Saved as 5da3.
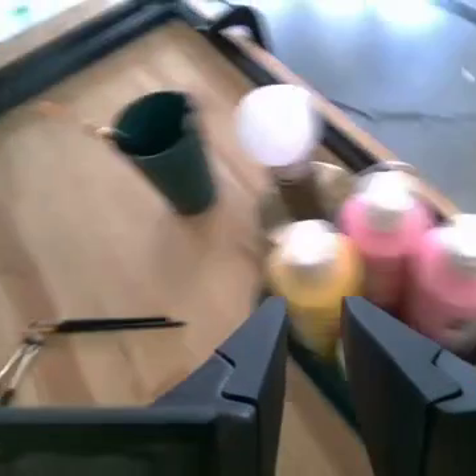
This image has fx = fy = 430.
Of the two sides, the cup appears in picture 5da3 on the left.
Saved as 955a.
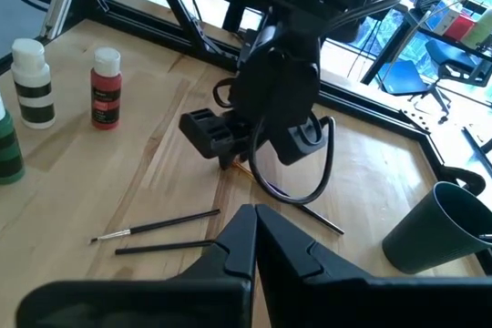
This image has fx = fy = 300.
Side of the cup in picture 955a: right.
